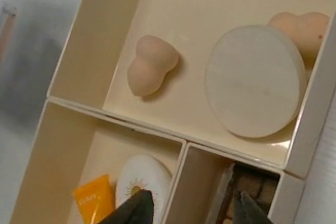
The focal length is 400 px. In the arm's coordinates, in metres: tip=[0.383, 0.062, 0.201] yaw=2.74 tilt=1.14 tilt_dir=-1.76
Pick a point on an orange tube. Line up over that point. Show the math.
Orange tube: pixel (93, 200)
Going straight down, the gripper lands at: (299, 221)
Offset right in the picture ≈ -0.180 m
Offset up in the picture ≈ 0.019 m
Picture right, in the arm's axes = (cos(yaw), sin(yaw)) = (cos(2.74), sin(2.74)) = (-0.920, 0.391)
Picture up, in the arm's axes = (-sin(yaw), cos(yaw)) = (-0.391, -0.920)
Move = offset right × picture right + offset up × picture up = -0.180 × (-0.920, 0.391) + 0.019 × (-0.391, -0.920) = (0.158, -0.088) m
Target = tip + move = (0.383, 0.062) + (0.158, -0.088) = (0.541, -0.026) m
Length of the move = √(0.158² + (-0.088)²) = 0.181 m
Lined up already (within 0.02 m)? 0.181 ≥ 0.02, so no
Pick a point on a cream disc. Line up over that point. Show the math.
Cream disc: pixel (256, 79)
Going straight down, the gripper lands at: (299, 221)
Offset right in the picture ≈ -0.021 m
Offset up in the picture ≈ 0.106 m
Picture right, in the arm's axes = (cos(yaw), sin(yaw)) = (cos(2.74), sin(2.74)) = (-0.920, 0.391)
Picture up, in the arm's axes = (-sin(yaw), cos(yaw)) = (-0.391, -0.920)
Move = offset right × picture right + offset up × picture up = -0.021 × (-0.920, 0.391) + 0.106 × (-0.391, -0.920) = (-0.022, -0.106) m
Target = tip + move = (0.383, 0.062) + (-0.022, -0.106) = (0.361, -0.044) m
Length of the move = √((-0.022)² + (-0.106)²) = 0.108 m
Lined up already (within 0.02 m)? 0.108 ≥ 0.02, so no
